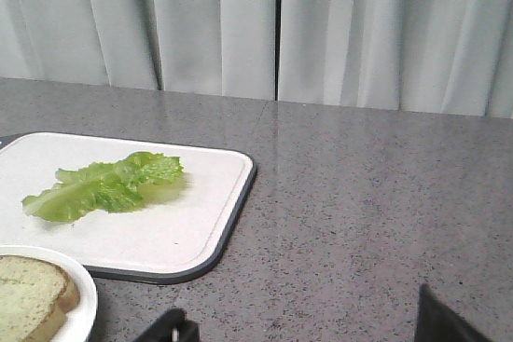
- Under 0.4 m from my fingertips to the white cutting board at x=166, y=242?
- yes
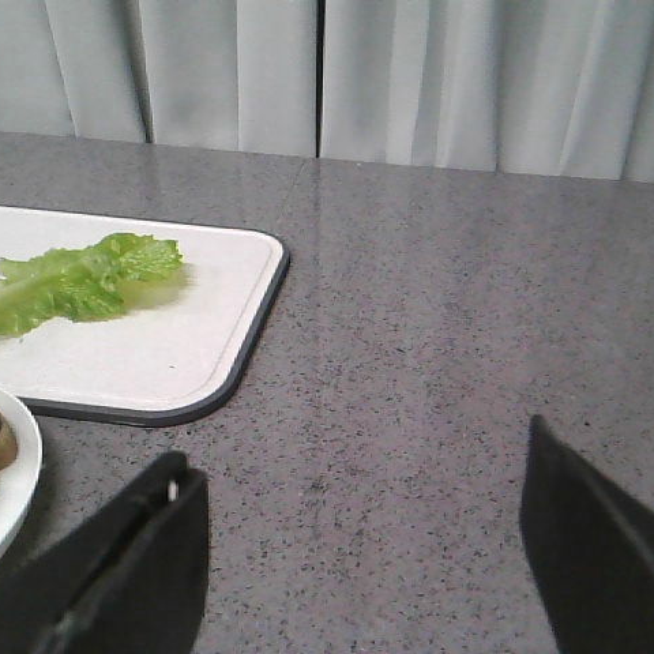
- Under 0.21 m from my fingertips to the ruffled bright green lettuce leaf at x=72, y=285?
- no
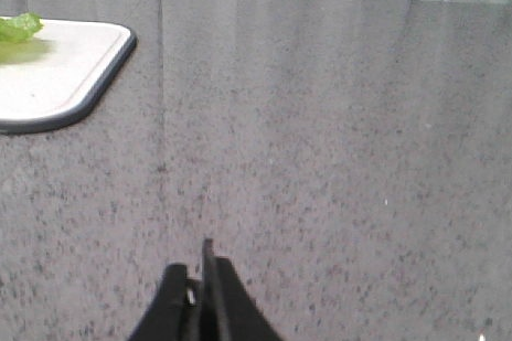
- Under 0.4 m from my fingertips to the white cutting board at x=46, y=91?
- yes
